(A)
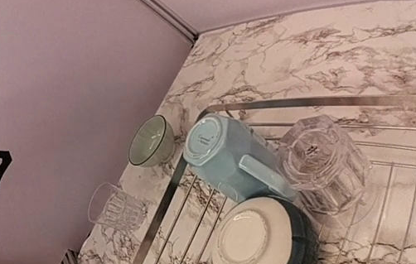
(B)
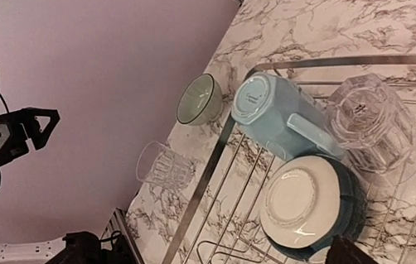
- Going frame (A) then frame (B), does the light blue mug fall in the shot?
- No
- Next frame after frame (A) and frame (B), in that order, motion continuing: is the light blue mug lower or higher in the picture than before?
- Higher
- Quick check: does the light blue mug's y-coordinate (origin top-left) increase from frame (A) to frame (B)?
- No
